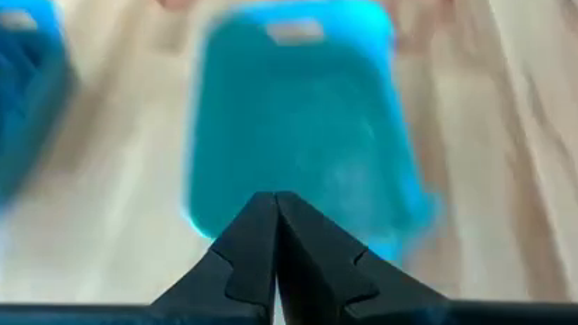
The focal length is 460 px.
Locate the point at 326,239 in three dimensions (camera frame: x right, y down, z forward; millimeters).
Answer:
(6, 13, 80)

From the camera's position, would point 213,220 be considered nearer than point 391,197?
Yes

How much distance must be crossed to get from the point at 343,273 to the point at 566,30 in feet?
1.063

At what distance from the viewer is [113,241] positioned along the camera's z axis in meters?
0.243

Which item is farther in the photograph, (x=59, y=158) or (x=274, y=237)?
(x=59, y=158)

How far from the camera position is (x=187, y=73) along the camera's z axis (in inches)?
12.51

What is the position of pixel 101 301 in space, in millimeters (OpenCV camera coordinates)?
(-96, 72, 228)

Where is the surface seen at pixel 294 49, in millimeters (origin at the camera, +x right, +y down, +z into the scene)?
(3, -69, 279)

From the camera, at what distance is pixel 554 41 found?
1.031ft

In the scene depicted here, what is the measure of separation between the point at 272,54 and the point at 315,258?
222mm

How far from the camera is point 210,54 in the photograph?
24.7 centimetres

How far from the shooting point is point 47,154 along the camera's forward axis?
28.1 cm

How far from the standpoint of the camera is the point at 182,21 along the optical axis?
35.4 centimetres

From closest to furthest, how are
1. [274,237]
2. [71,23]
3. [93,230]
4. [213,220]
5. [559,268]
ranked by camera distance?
[274,237] < [213,220] < [559,268] < [93,230] < [71,23]

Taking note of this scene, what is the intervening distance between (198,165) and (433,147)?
13.8 cm

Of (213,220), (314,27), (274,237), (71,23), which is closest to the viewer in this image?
(274,237)

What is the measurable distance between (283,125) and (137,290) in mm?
125

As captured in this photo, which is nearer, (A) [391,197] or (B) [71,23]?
(A) [391,197]

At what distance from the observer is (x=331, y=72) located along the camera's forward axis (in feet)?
0.948

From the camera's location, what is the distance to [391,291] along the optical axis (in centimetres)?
6.4

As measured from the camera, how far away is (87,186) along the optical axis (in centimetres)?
26.5

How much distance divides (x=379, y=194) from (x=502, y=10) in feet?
0.604

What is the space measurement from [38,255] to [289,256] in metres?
0.208
